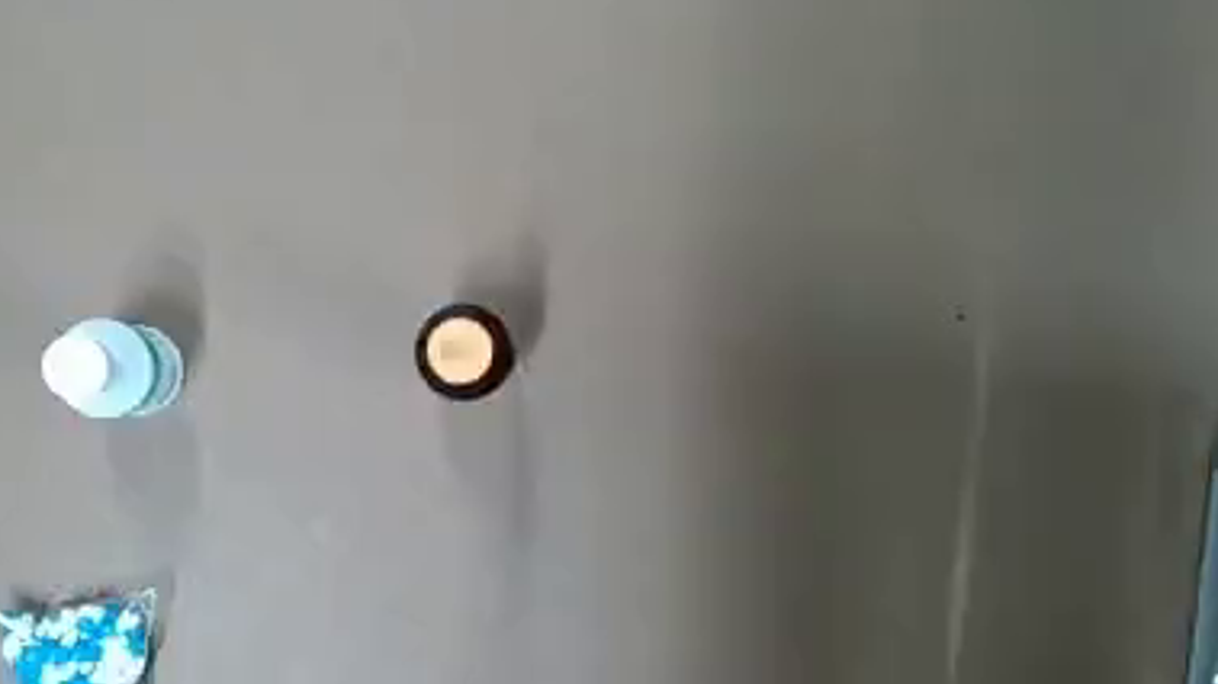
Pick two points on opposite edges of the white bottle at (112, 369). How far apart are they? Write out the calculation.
Actual size ≈ 4.5 cm
Edges: (112, 319), (112, 415)
Size in the image = 415 − 319 = 96 px
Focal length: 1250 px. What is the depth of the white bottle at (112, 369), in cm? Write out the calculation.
Depth = focal length × actual size ÷ size in the image = 1250 × 4.5 ÷ 96 = 58.6 cm
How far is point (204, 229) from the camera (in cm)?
63.9
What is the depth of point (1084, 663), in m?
0.656
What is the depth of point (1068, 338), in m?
0.641
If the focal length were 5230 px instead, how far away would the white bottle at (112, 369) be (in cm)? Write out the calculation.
Depth = focal length × actual size ÷ size in the image = 5230 × 4.5 ÷ 96 = 245.2 cm
